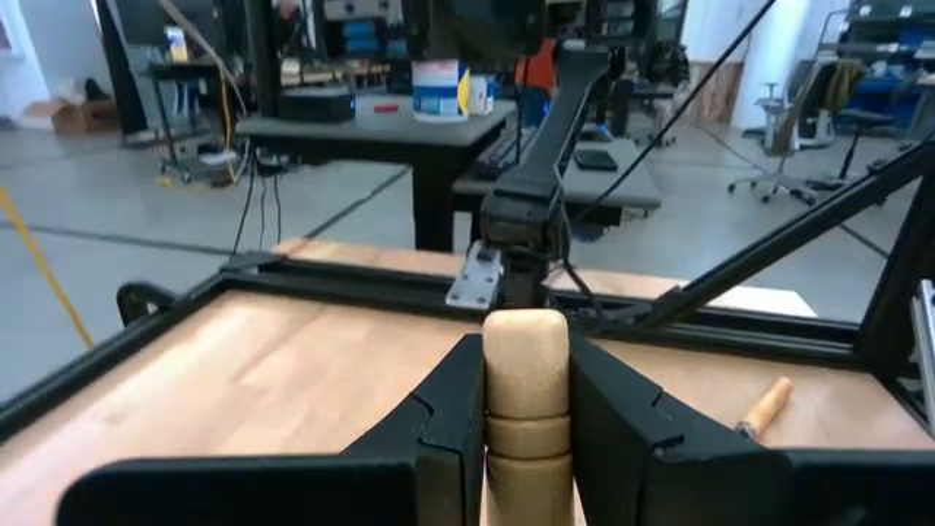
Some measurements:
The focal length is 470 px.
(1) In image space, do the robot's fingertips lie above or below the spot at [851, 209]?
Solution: Below
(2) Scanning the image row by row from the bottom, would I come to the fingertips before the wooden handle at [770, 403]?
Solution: No
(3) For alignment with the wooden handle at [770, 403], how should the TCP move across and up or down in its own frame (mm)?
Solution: Right: 250mm; down: 196mm
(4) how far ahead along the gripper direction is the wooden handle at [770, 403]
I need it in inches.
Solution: 9.7in
